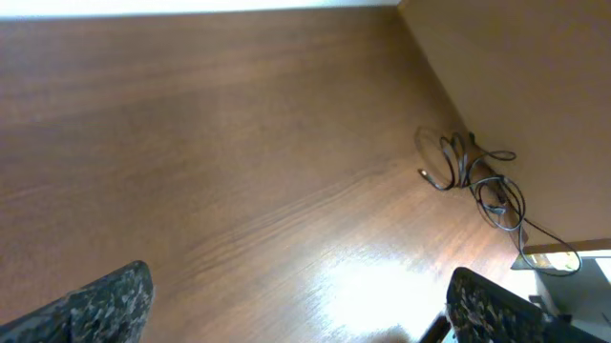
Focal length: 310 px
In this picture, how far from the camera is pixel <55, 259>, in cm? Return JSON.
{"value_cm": 35.1}

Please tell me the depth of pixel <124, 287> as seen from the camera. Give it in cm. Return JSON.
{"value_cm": 7.9}

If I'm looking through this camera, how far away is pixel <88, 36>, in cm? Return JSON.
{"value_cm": 45.1}

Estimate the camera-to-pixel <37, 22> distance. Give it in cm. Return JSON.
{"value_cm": 42.4}

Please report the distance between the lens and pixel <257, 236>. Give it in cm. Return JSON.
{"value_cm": 48.2}

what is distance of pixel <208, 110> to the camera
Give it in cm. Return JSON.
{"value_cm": 51.2}

